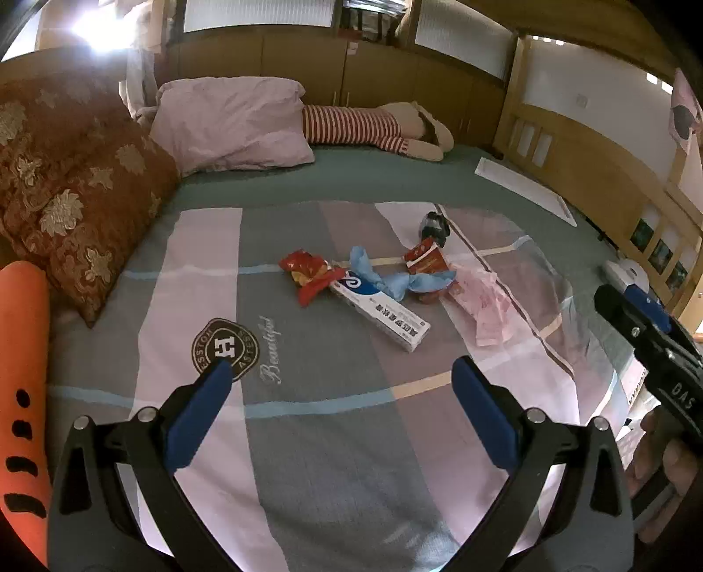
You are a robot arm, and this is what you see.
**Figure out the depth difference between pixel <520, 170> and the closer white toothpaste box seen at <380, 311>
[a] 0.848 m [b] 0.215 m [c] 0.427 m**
a

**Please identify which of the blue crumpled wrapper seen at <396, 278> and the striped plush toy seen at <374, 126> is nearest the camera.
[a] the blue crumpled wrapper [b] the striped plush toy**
a

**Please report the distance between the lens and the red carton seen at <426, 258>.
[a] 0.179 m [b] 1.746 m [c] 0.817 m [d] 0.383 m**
d

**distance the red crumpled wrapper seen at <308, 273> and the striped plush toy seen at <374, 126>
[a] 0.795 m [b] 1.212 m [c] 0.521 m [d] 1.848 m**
a

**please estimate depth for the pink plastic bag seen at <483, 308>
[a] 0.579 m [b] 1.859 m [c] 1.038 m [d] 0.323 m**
d

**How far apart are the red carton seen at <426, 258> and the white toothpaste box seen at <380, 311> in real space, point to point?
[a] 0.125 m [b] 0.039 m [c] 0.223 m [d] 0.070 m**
a

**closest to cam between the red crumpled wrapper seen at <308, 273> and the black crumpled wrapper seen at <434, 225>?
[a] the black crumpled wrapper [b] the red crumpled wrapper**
b

